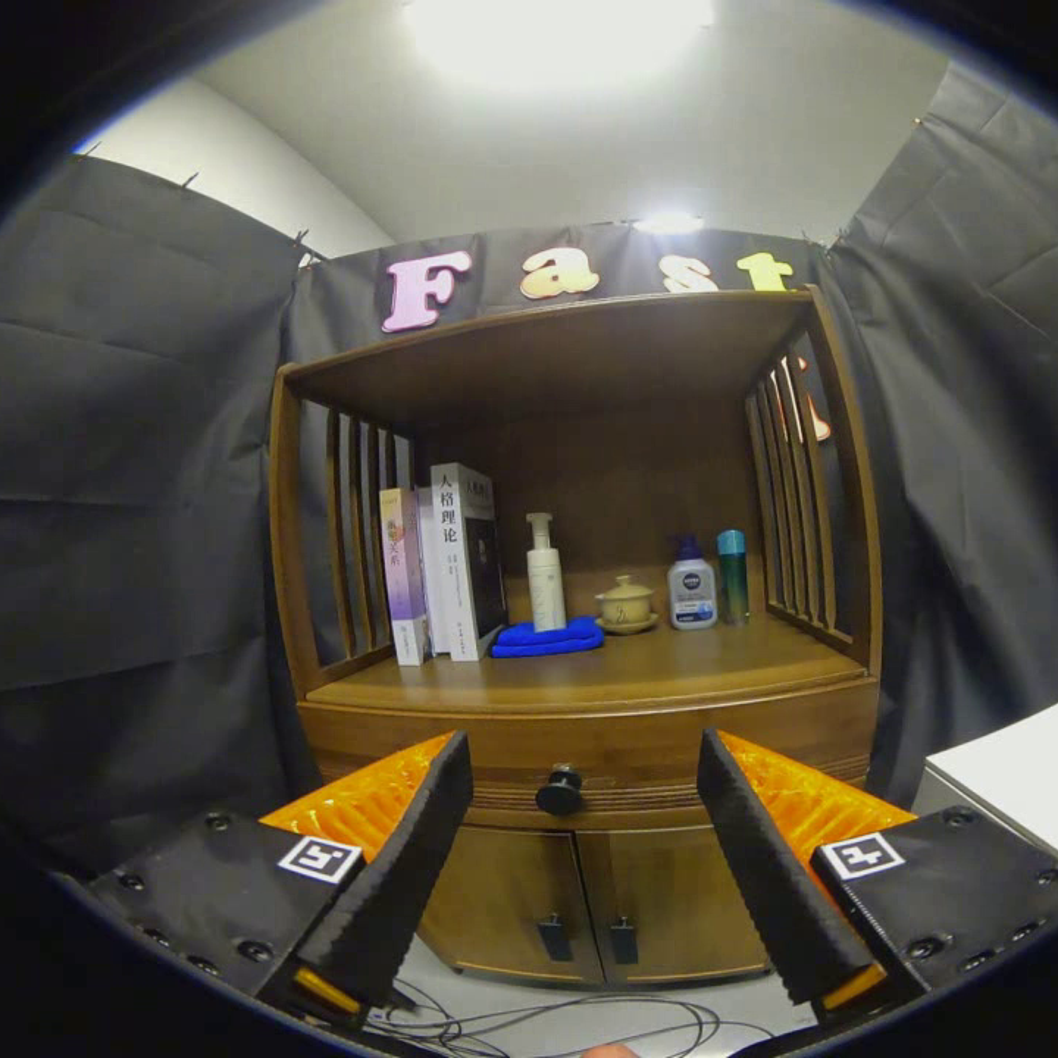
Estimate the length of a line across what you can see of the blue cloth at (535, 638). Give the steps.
True span: about 13.4 cm
Opposite edges: (495, 643), (603, 631)
Span in the image = sqrt((603 - 495)^2 + (643 - 631)^2) = 109 px
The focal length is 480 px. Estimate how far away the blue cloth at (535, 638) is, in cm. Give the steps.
Depth = focal length * true span / span in the image = 480 * 13.4 / 109 = 59.0 cm
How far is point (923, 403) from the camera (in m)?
0.991
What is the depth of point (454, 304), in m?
1.268
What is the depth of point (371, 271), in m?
1.251
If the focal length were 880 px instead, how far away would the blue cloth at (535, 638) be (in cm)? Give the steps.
Depth = focal length * true span / span in the image = 880 * 13.4 / 109 = 108.2 cm
